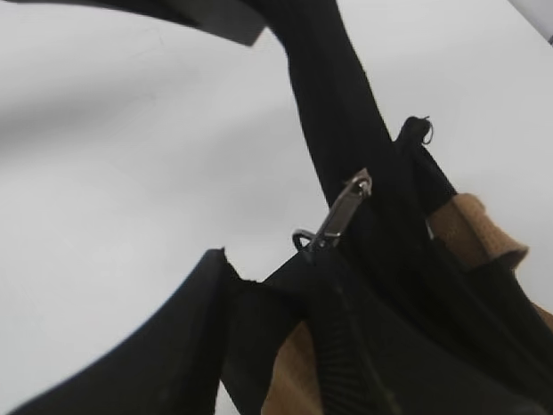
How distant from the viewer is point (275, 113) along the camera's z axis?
0.402 m

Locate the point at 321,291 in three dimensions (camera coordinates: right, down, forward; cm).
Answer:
(1.1, 2.0, 10.7)

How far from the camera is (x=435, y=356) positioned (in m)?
0.072

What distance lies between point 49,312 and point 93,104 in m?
0.193

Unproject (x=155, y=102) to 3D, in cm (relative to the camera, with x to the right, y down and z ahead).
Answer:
(-11.5, -9.9, 41.3)

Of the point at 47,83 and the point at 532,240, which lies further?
the point at 47,83

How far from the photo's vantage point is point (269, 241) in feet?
1.168

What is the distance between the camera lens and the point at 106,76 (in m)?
0.427

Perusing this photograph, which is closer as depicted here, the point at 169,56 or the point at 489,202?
the point at 489,202

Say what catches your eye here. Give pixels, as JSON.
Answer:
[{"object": "small silver metal ring", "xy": [340, 219]}]

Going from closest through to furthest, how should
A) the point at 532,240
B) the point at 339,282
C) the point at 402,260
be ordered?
1. the point at 339,282
2. the point at 402,260
3. the point at 532,240

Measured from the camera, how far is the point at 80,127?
0.406 meters

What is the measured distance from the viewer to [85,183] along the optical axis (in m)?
0.384

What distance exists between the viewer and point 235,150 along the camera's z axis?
38.9 centimetres

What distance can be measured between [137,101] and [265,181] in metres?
0.150

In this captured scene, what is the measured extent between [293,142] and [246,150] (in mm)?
43

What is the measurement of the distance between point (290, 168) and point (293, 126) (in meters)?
0.044

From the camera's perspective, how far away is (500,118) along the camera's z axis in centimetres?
38.7
